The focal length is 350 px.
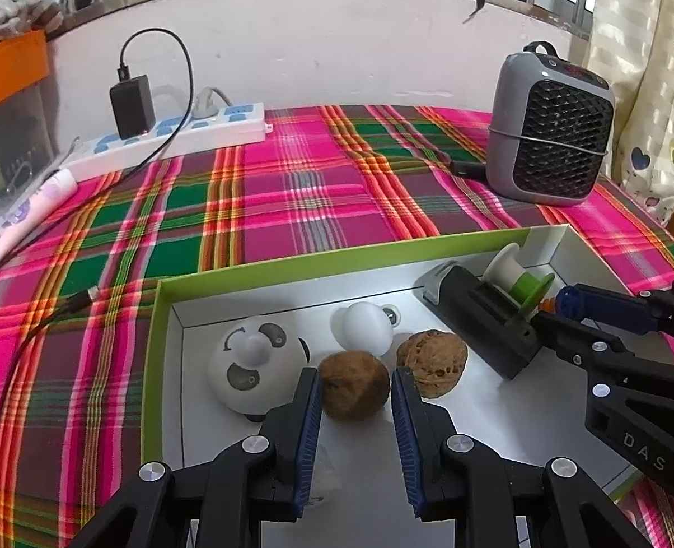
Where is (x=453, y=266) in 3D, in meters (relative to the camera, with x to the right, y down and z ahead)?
(0.060, -0.004, 0.172)

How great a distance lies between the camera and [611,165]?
1.784ft

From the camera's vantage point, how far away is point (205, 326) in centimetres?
16.8

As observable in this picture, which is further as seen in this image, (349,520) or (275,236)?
(275,236)

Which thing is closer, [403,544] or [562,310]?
[403,544]

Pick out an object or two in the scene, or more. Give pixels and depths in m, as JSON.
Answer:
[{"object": "plaid tablecloth", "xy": [300, 189], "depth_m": 0.269}, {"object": "smooth brown nut", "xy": [355, 385], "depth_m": 0.123}]

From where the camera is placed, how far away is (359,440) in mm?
129

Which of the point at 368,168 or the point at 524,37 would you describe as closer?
the point at 368,168

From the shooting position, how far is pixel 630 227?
0.264 metres

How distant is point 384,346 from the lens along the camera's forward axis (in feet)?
0.472

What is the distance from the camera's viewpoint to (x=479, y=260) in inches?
7.15

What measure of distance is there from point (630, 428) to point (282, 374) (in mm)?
131

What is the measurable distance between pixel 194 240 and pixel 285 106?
34.6 cm

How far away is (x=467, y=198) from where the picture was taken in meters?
0.270

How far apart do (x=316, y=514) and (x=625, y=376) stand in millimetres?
130

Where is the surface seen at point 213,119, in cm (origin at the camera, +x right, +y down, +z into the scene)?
(-13.8, -17.2, 33.8)

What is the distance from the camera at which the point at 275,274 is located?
0.159 meters

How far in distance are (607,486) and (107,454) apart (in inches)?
9.17
